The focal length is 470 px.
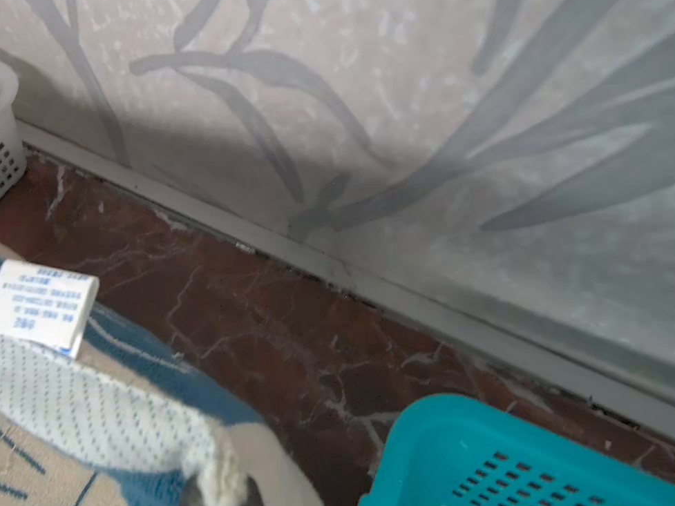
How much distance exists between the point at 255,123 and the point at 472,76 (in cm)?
15.1

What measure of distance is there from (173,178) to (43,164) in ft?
0.49

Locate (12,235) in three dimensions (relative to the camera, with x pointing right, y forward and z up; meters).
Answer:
(-0.322, 0.402, 0.015)

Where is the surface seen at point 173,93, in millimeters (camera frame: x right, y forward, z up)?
(-129, 343, 118)

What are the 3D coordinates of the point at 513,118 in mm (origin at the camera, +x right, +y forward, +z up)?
(83, 261, 64)

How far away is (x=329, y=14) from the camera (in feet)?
0.80

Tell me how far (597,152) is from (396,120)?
95 millimetres

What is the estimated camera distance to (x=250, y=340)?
378 mm

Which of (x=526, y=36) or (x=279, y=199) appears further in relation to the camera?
(x=279, y=199)

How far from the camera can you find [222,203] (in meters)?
0.45

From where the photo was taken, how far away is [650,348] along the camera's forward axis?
1.214 ft

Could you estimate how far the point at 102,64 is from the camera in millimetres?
348

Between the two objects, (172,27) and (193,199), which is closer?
(172,27)

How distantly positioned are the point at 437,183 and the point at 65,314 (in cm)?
24.9

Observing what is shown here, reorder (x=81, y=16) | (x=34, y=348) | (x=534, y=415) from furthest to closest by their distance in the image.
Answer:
(x=534, y=415) > (x=81, y=16) > (x=34, y=348)

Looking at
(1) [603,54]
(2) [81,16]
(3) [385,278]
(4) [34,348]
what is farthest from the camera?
(3) [385,278]

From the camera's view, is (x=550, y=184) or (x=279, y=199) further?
(x=279, y=199)

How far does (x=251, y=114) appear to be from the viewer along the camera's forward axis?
33.0 centimetres

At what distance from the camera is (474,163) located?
29.4 centimetres

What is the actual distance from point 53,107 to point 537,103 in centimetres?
43.8

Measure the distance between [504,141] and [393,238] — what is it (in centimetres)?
12.7

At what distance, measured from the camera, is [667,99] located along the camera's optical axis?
0.23 meters

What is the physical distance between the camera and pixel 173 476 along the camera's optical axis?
95mm
